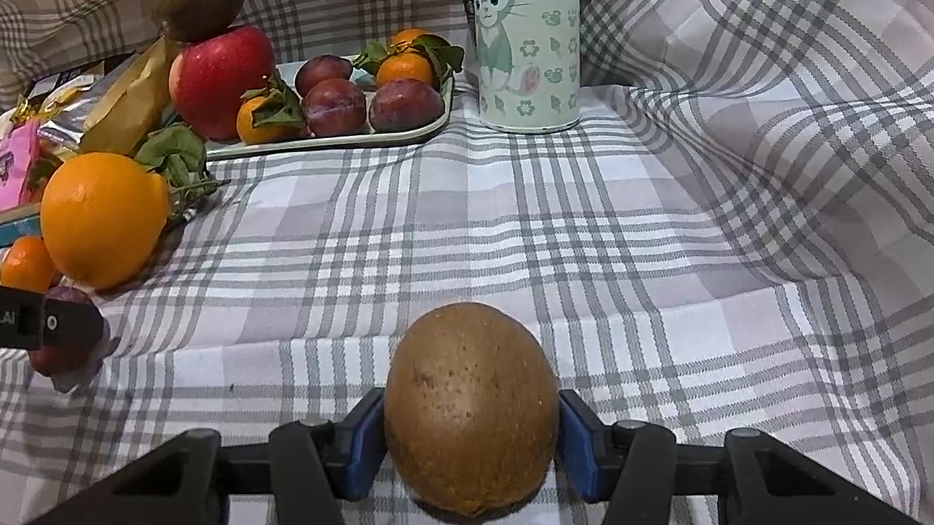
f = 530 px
Query: Keeping the camera still, which direction would the checked cloth at (676, 269) have to move to be centred left-to-right in the image? Answer left or right.
Result: left
Query: Quick check: is the kiwi narrow enough for fingers that open to 8 centimeters? Reply YES or NO.
Result: YES
Query: Is the kiwi positioned on the right or on the left of the checked cloth at (676, 269), as seen in the image?
Result: left
Query: Would you say the kiwi is closer to the viewer than the checked cloth at (676, 269), or farther from the viewer?
Result: closer
